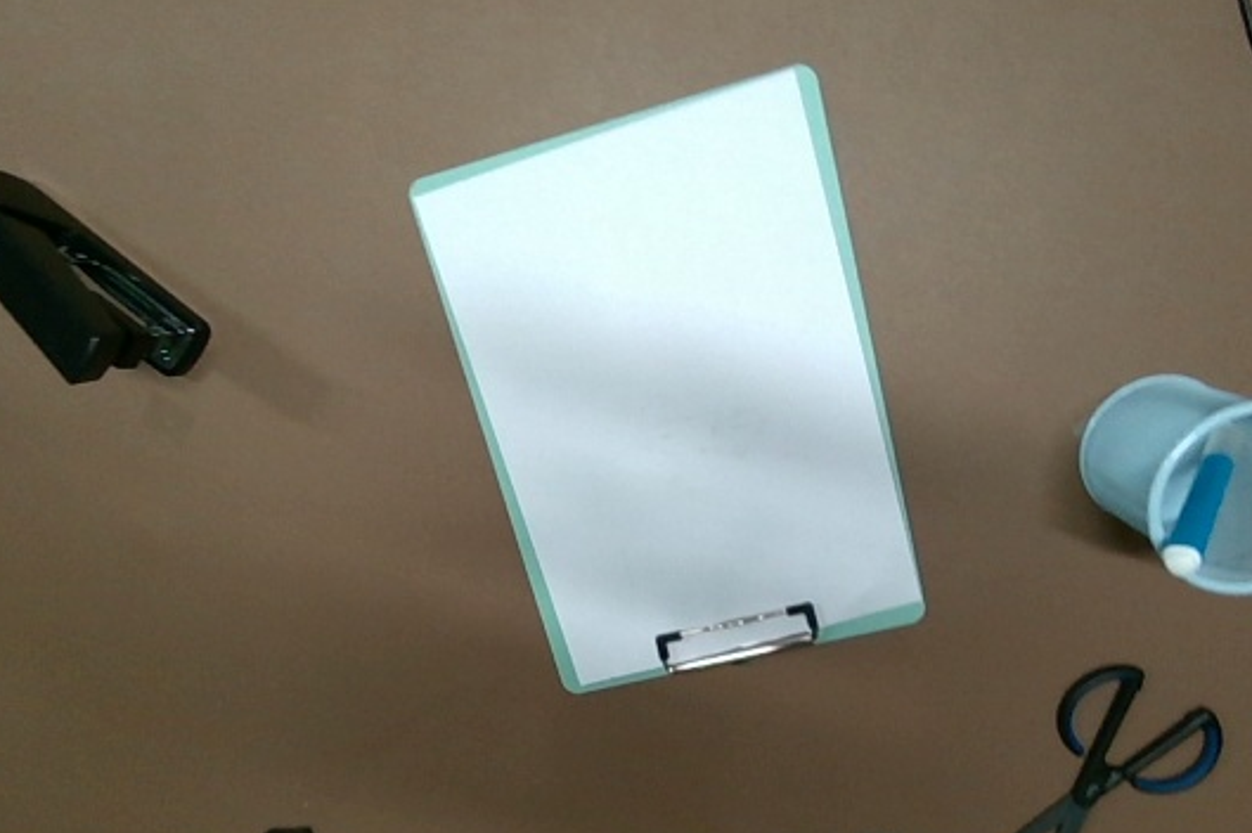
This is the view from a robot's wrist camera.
When grasped by the same hand, would the clipboard at (668,377) stick out less far from the fingers than the black stapler? No.
Would turning the camera to the left make the black stapler drift toward the edge of the frame? No.
